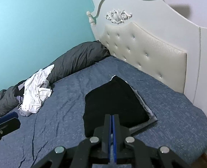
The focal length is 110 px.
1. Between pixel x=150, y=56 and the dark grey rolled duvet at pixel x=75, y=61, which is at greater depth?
The dark grey rolled duvet at pixel x=75, y=61.
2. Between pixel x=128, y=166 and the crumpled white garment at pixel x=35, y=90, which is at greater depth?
The crumpled white garment at pixel x=35, y=90.
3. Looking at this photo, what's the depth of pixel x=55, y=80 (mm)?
Approximately 1102 mm.
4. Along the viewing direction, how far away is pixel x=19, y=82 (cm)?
Approximately 107.5 cm.
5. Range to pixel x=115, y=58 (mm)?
Approximately 1022 mm.
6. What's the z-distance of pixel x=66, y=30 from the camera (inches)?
Approximately 49.8 in.
